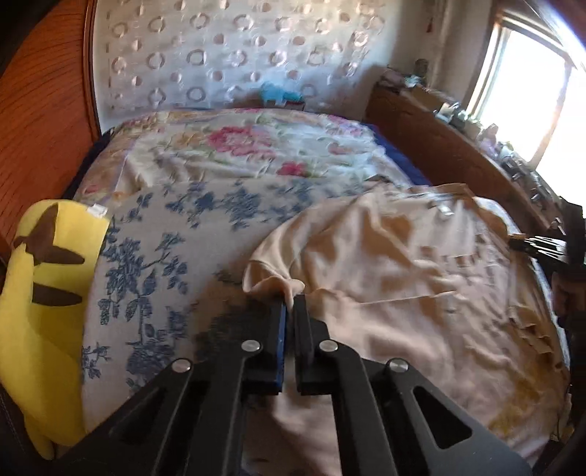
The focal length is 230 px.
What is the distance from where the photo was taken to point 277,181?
0.215m

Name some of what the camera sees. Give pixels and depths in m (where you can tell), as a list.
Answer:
- bright window (531, 92)
- pale peach T-shirt (403, 264): 0.165 m

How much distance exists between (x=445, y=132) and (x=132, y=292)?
175.4 centimetres

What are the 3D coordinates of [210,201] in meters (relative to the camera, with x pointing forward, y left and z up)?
(0.184, 0.070, 0.037)

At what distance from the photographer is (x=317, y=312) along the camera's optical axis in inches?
5.05

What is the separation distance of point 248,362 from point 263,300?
0.210 feet

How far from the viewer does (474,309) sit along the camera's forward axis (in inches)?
6.24

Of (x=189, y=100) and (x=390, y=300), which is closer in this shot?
(x=390, y=300)

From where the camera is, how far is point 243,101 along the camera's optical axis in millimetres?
1545

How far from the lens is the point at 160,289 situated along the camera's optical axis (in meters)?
0.128

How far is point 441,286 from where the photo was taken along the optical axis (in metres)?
0.166

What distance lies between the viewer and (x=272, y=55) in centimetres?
129.8

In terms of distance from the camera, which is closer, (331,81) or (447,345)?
(447,345)

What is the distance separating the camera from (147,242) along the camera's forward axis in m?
0.147

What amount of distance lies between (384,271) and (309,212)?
7.6cm

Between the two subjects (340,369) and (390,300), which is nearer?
(340,369)

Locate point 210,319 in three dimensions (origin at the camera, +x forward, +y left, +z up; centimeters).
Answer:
(12.4, 4.9, -4.6)

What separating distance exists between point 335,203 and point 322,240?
4.9cm
